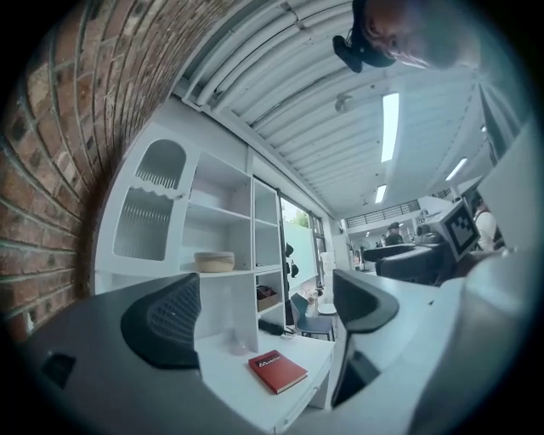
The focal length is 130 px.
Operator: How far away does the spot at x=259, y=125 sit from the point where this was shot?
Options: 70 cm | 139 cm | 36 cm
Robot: 139 cm
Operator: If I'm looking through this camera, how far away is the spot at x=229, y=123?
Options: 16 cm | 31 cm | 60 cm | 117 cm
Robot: 117 cm
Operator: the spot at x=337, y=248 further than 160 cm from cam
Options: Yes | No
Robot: Yes
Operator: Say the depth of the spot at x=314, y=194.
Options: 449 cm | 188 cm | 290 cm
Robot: 290 cm
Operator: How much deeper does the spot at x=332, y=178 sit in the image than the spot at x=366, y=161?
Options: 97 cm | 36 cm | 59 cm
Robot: 59 cm
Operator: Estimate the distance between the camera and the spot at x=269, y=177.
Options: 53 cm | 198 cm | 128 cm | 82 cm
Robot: 198 cm
